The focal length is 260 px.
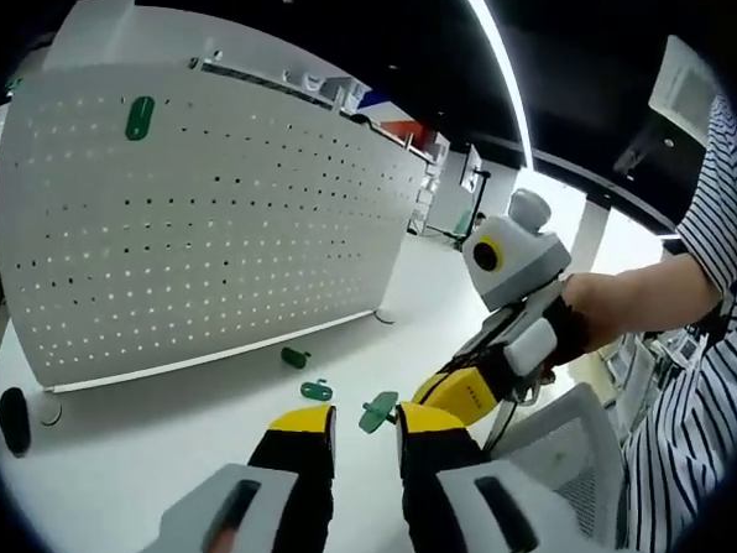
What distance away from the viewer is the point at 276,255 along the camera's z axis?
1.151 ft

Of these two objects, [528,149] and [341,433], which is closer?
[341,433]

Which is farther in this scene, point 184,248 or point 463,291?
point 463,291

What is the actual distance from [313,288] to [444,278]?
2.582 ft

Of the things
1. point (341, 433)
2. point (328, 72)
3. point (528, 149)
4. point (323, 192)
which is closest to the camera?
point (341, 433)

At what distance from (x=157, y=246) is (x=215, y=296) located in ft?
0.35

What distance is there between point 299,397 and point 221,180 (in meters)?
0.30

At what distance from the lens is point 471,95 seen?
2892 mm

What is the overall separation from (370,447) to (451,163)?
5.61 m

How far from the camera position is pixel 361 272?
0.53 m

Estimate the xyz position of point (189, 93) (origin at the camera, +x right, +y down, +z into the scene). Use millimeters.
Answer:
(-176, -184, 165)

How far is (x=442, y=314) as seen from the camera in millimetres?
739

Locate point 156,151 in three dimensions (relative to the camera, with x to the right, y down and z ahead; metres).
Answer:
(-0.207, -0.125, 0.171)

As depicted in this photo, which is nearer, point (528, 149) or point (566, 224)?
point (528, 149)

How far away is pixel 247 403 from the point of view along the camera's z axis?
0.930 feet

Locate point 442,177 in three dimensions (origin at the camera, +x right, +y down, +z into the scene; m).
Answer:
(1.529, -2.053, 5.014)

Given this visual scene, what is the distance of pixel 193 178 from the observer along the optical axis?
217mm

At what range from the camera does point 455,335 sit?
0.63m

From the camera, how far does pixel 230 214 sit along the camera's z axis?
0.891 ft

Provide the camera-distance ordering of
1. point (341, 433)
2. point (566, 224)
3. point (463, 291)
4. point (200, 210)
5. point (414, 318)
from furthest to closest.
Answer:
point (566, 224)
point (463, 291)
point (414, 318)
point (341, 433)
point (200, 210)

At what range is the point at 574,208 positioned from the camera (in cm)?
377.8

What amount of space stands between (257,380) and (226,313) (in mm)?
104

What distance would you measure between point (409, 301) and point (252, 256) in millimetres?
531
